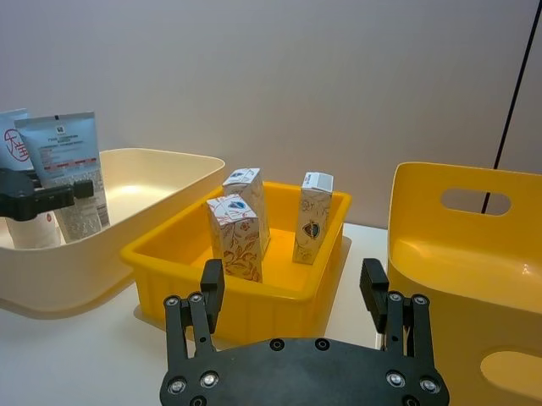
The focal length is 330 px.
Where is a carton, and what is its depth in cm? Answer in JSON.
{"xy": [317, 188], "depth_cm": 37.1}
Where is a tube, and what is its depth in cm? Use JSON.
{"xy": [61, 143], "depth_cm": 34.6}
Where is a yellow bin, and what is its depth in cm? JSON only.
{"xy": [475, 262], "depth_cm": 42.6}
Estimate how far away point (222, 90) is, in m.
0.532
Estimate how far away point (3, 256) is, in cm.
28.9
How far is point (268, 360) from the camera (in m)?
0.112
